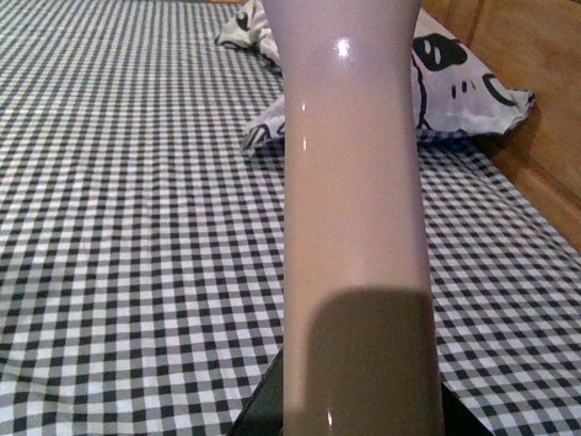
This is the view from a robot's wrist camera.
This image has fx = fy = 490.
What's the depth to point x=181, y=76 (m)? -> 0.969 m.
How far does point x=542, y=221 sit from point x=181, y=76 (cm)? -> 69.4 cm.
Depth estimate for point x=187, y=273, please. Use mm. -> 511 mm.
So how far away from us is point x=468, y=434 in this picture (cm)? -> 7.7 cm.
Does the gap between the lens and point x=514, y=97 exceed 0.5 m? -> Yes.
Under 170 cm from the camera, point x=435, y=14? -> Yes.
